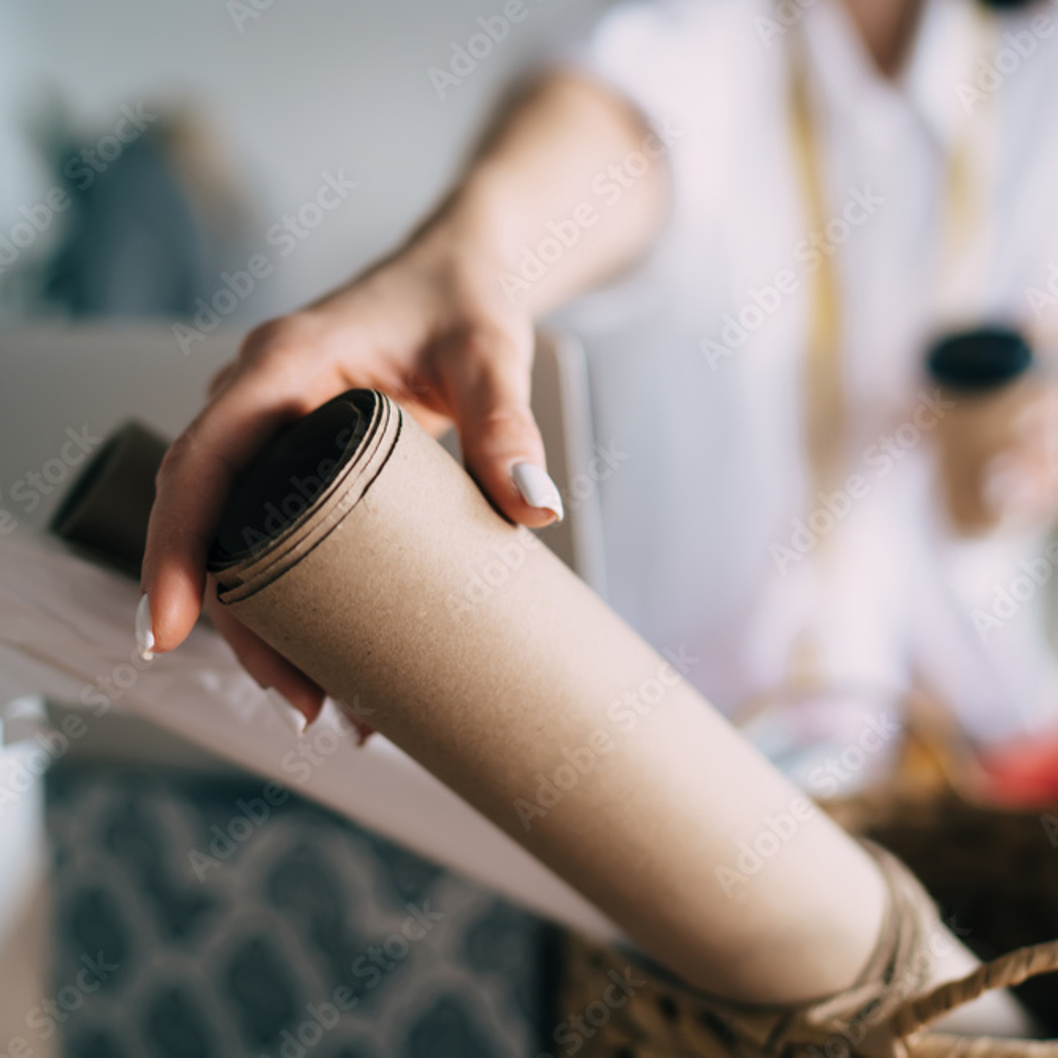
The spot at pixel (941, 839) appears at a camera distance of 65.5cm.
The estimated distance from the rolled kraft paper at (538, 705) to the yellow measuring tape at (831, 295) is 73.8cm.
The camera sees the yellow measuring tape at a depth of 108.7cm.
The segment joining the spot at pixel (820, 494) and the spot at pixel (941, 839) has a length of 50.2cm.
The real-world distance between the spot at pixel (1055, 870) and the spot at pixel (963, 882) is approximately 5.0cm.
